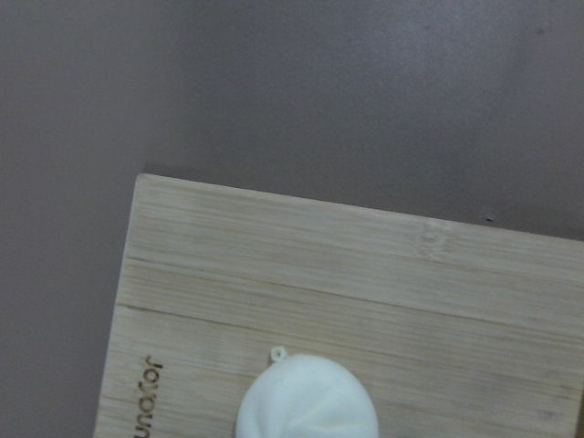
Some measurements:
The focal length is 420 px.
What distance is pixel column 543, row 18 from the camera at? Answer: approx. 209 millimeters
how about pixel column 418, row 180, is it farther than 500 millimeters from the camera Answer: no
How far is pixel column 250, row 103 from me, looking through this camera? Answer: approx. 220 millimeters
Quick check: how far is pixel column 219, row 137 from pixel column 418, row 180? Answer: approx. 105 millimeters
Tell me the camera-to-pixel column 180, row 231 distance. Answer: approx. 205 millimeters
